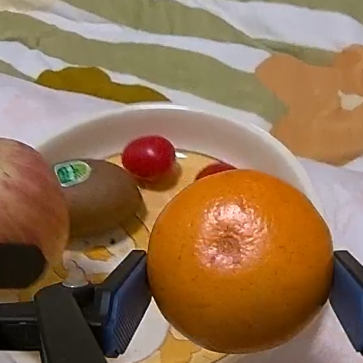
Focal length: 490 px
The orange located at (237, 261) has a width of 5.0 centimetres.
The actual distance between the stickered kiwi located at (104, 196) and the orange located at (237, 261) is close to 16.7 centimetres.
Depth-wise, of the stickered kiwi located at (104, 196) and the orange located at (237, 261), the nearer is the orange.
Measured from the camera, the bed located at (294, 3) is 77.5 centimetres away.
